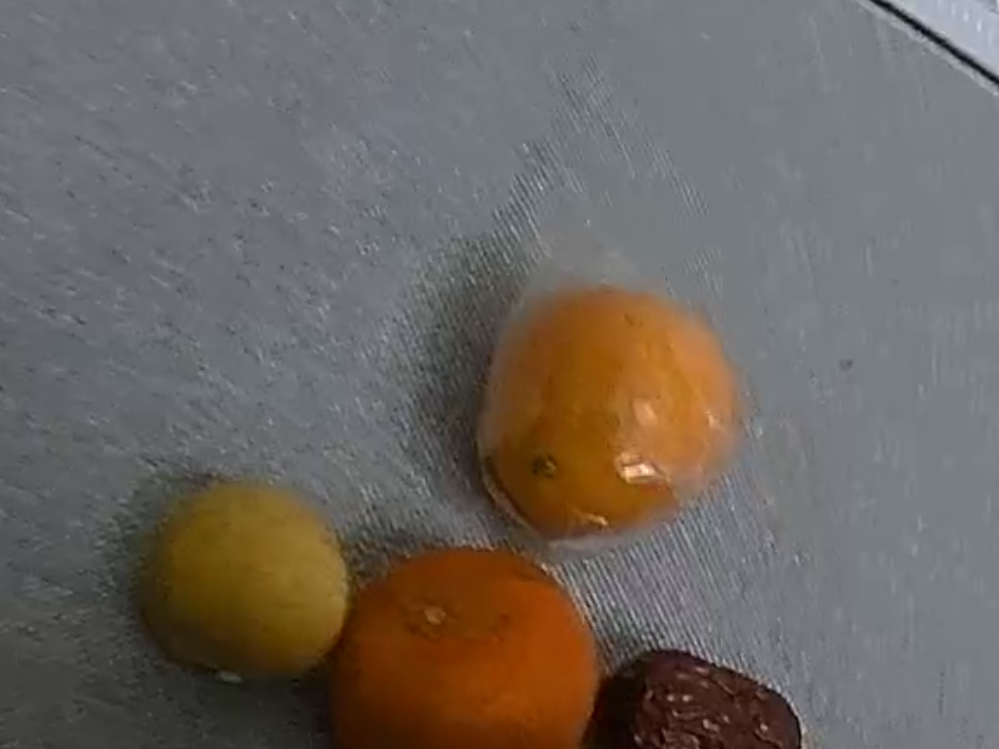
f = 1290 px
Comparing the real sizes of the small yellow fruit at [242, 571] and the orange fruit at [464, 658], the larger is the orange fruit.
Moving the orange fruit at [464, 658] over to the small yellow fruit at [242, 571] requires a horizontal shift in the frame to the left.
